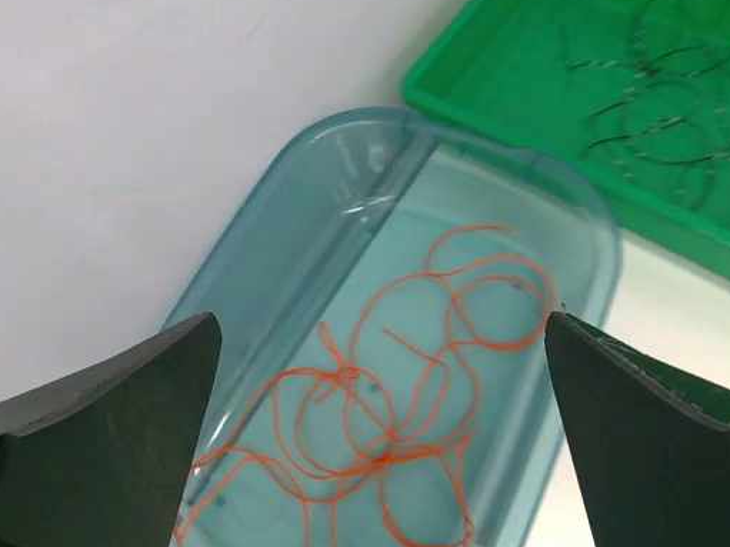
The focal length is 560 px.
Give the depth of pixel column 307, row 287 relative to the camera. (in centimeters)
45.6 cm
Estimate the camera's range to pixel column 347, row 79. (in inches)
17.5 in
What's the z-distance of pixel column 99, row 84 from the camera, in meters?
0.268 m
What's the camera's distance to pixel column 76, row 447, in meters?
0.085 m
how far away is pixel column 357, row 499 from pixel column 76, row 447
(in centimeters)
33.0 cm
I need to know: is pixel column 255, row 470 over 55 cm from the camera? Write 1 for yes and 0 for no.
0
